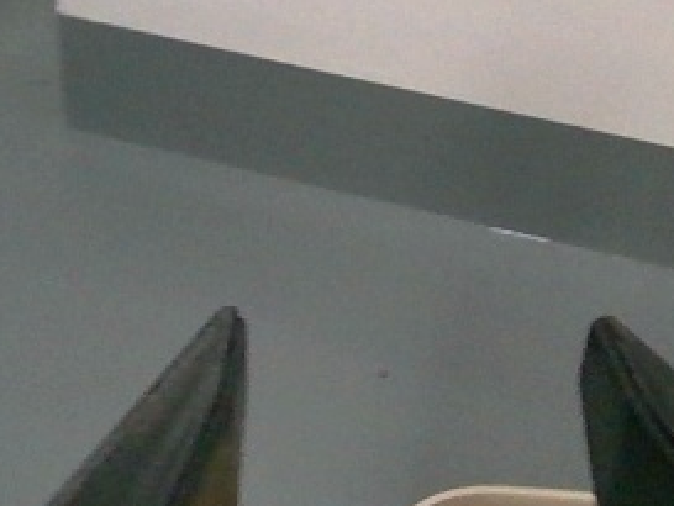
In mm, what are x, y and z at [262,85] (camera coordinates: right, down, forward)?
(-63, -143, 831)

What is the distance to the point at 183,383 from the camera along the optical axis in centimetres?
8.5

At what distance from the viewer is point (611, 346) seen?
0.310 ft

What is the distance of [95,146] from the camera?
3.001ft

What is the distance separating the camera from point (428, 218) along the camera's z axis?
0.866 meters

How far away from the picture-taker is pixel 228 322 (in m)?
0.098

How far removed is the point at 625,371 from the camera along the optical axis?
90 mm

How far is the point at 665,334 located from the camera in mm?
771

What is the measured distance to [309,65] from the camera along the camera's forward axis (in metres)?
0.800

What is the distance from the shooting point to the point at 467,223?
862mm
